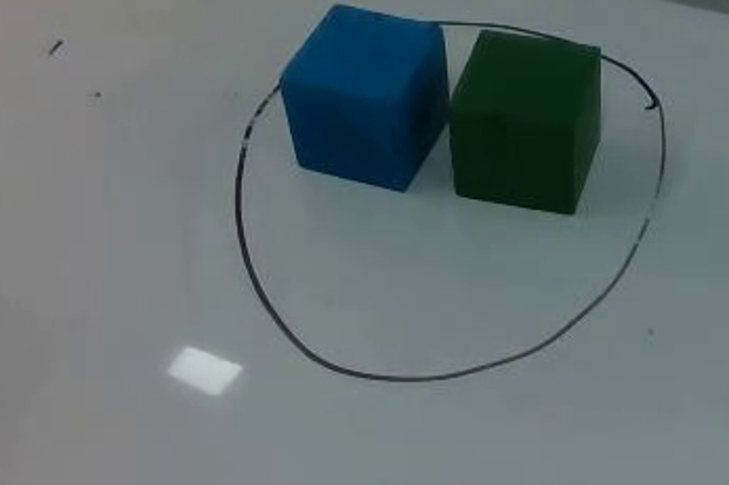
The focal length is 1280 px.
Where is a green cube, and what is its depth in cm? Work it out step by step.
Location: (528, 95)
Opposite edges: (512, 203), (538, 39)
Apparent span = √((538 - 512)² + (203 - 39)²) = 166 px
True span ≈ 6.5 cm
Depth = focal length · true span / apparent span = 1280 · 6.5 / 166 = 50.1 cm
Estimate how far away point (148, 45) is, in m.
0.589
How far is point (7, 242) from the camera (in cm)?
51.0
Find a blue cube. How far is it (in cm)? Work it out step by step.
Location: (364, 85)
Opposite edges: (345, 176), (382, 14)
Apparent span = √((382 - 345)² + (176 - 14)²) = 166 px
True span ≈ 6.6 cm
Depth = focal length · true span / apparent span = 1280 · 6.6 / 166 = 50.9 cm
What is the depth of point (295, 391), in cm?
45.8
